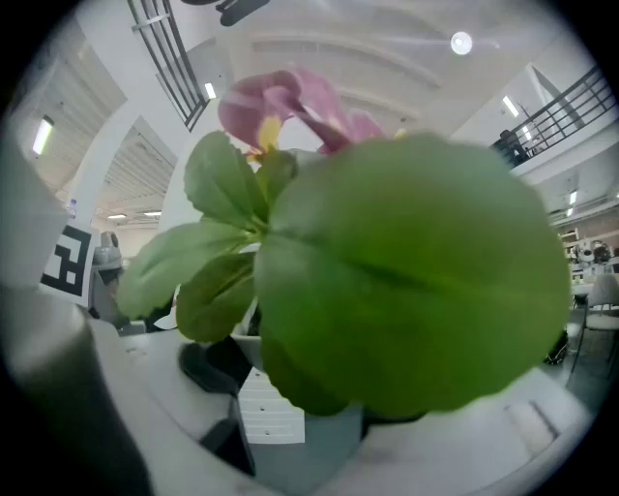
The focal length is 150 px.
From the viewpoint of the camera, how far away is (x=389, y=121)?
328.6cm
